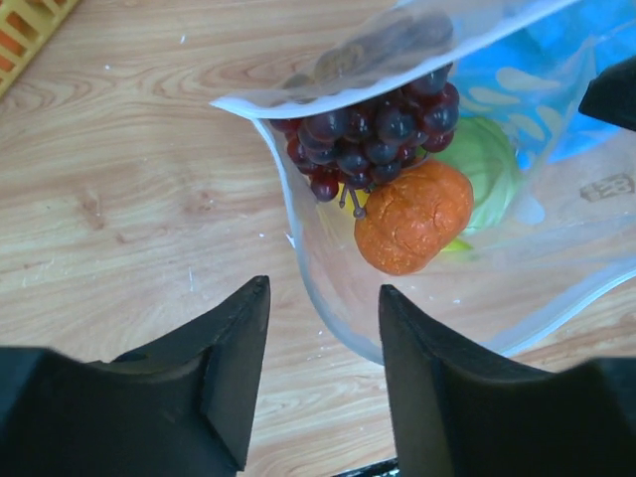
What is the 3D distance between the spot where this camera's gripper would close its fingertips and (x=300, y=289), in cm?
20.1

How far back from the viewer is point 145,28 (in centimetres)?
31.3

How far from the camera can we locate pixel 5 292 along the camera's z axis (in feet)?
1.018

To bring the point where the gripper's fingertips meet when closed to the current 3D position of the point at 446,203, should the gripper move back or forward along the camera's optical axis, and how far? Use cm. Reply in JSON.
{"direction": "forward", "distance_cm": 7.1}

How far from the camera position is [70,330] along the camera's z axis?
32.0cm

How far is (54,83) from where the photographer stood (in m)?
0.305

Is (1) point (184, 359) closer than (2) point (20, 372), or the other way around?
(2) point (20, 372)

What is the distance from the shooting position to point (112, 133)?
0.314 m

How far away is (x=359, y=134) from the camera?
0.183m

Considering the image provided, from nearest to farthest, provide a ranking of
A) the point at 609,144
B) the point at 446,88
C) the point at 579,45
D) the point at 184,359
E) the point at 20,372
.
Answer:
the point at 20,372 → the point at 184,359 → the point at 446,88 → the point at 579,45 → the point at 609,144

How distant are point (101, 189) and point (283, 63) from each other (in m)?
0.185

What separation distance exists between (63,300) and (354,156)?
276 mm

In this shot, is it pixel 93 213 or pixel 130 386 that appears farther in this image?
pixel 93 213

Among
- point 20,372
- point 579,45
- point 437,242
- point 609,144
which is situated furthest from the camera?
point 609,144

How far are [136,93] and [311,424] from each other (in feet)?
1.069

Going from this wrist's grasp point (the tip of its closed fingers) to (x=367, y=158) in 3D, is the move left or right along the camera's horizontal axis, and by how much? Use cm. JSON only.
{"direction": "right", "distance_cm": 2.3}

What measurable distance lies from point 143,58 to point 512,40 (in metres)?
0.324

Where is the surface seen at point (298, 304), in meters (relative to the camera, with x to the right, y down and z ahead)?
(-0.023, 0.056, 0.348)

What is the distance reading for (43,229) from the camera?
311 mm

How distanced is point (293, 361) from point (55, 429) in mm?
327

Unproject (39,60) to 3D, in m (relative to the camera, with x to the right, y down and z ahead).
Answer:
(-0.225, -0.143, 0.303)

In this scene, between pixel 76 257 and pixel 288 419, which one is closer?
pixel 76 257

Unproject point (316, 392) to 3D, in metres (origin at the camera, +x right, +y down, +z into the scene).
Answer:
(-0.007, 0.138, 0.356)

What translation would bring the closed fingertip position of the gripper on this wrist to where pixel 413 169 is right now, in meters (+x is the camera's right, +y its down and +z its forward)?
(0.053, -0.060, 0.075)

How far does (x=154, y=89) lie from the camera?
1.040 ft

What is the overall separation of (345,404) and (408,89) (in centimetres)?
29.1

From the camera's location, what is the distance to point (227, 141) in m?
0.329
